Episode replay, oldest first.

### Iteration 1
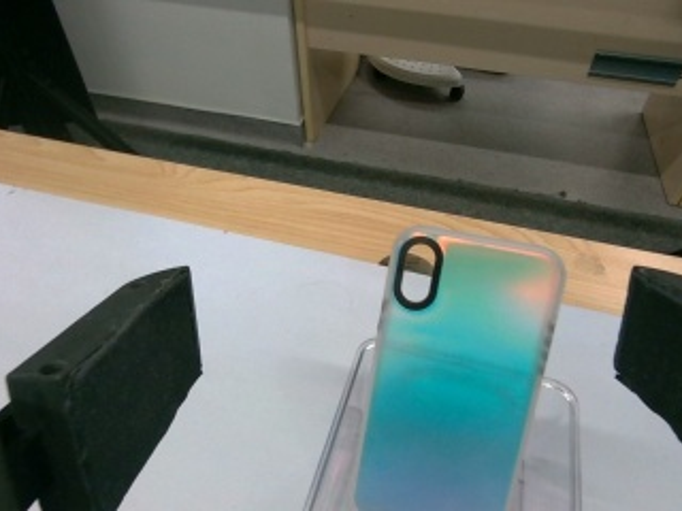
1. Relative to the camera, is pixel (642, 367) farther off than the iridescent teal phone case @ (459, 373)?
Nope

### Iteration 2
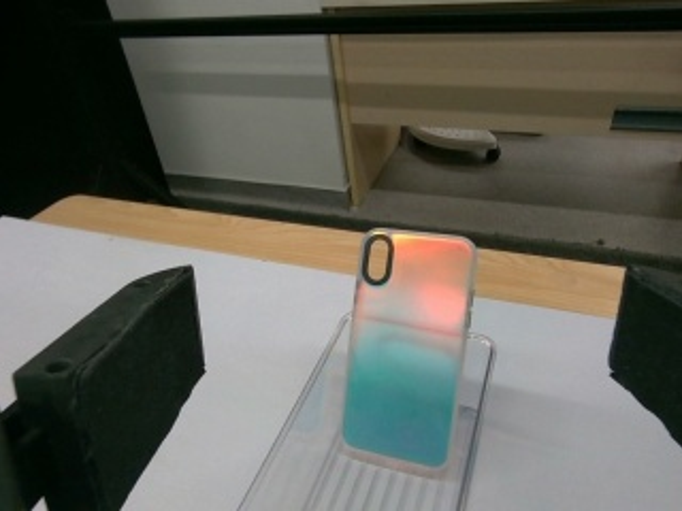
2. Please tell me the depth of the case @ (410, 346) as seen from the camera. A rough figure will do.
28 cm
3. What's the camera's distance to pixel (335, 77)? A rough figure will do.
145 cm
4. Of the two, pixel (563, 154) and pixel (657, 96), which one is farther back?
Pixel (563, 154)
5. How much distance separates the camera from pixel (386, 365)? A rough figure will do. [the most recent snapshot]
29 cm
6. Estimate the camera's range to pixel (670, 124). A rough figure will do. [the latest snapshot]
117 cm
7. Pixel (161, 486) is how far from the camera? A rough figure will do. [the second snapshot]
31 cm
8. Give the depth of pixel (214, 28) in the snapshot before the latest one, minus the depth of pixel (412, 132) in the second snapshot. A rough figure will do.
-60 cm
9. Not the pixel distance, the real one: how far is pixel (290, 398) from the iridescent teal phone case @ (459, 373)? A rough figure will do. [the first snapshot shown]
12 cm
